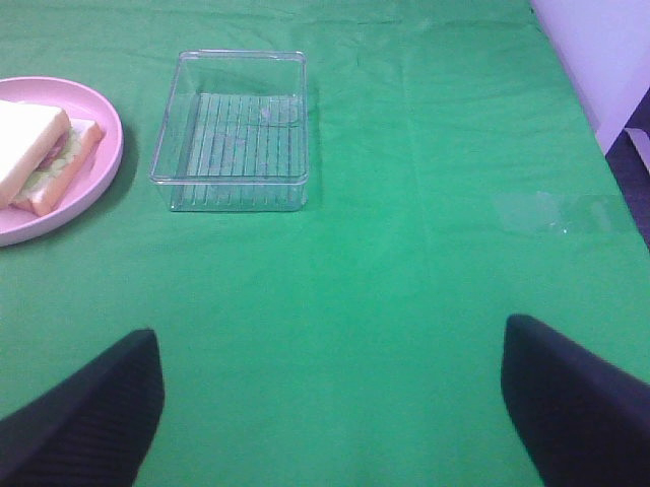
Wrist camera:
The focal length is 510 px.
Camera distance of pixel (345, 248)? 44 centimetres
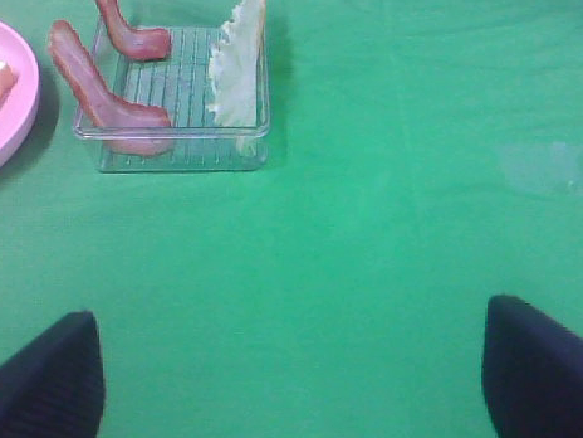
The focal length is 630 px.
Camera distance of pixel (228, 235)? 43 centimetres
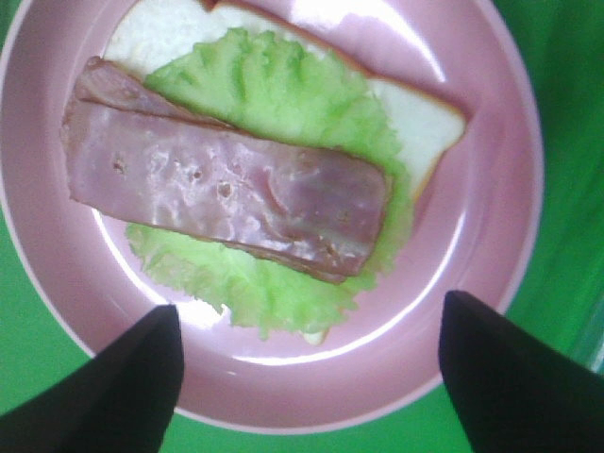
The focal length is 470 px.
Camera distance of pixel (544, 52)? 17 centimetres
